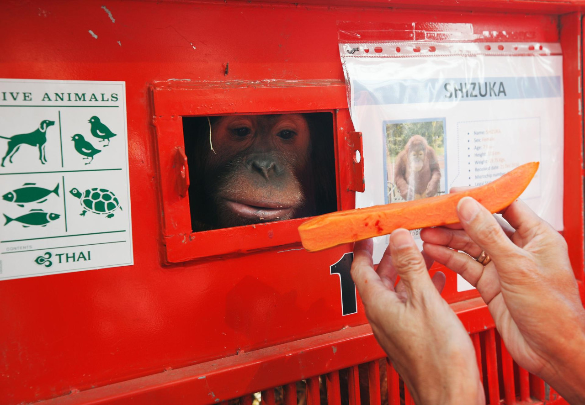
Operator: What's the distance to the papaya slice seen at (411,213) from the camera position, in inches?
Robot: roughly 20.1 in
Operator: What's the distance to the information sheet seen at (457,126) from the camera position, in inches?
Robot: roughly 26.3 in
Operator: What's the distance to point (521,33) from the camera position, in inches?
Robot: roughly 27.3 in
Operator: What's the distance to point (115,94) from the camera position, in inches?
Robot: roughly 20.3 in
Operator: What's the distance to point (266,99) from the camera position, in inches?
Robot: roughly 21.9 in
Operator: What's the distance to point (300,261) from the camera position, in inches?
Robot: roughly 23.5 in
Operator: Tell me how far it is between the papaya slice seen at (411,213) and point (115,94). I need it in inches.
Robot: roughly 10.8 in
